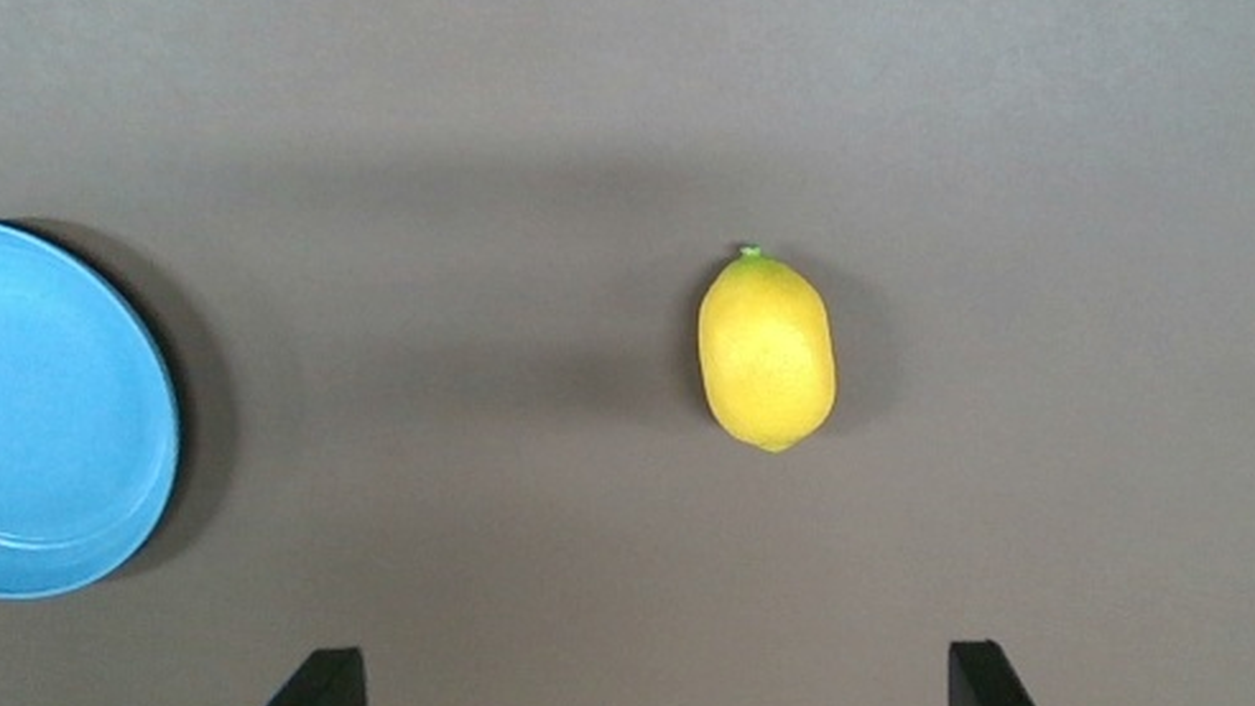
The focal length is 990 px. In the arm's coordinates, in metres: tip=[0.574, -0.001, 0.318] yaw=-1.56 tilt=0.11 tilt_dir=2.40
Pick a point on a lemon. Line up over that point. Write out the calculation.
Lemon: at (761, 319)
Where the gripper would land: (741, 315)
Gap right in the image: about 0.009 m
Gap up in the image: about -0.002 m
Image right, in the arm's axes = (cos(yaw), sin(yaw)) = (cos(-1.56), sin(-1.56)) = (0.011, -1.000)
Image up, in the arm's axes = (-sin(yaw), cos(yaw)) = (1.000, 0.011)
Move = gap right * image right + gap up * image up = 0.009 * (0.011, -1.000) + (-0.002) * (1.000, 0.011) = (-0.002, -0.009) m
Goal = tip + move = (0.574, -0.001) + (-0.002, -0.009) = (0.572, -0.010) m
Length of the move = sqrt((-0.002)^2 + (-0.009)^2) = 0.009 m
Already lined up (within 0.02 m)? 0.009 < 0.02, so yes
